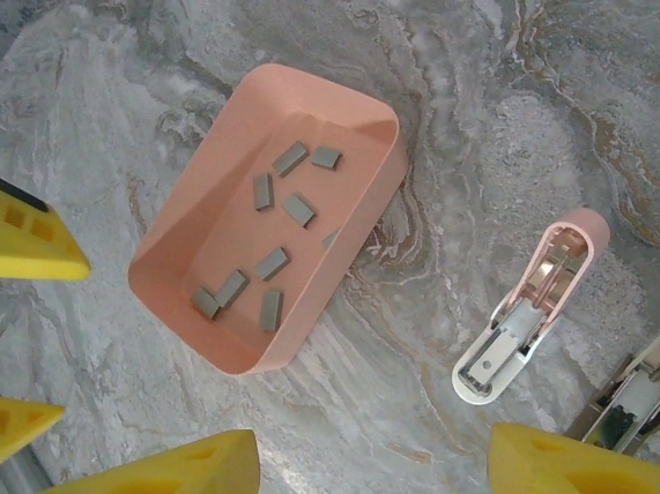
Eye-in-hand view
Prompt: Shift needed to aim at the tray seen at <378, 127>, excluding any forward motion? Use meters.
Response: 0.007 metres to the right / 0.036 metres up.

Prompt: How far off is the tray seen at <378, 127> from whoever took this picture? Use meters.
Response: Approximately 0.287 metres.

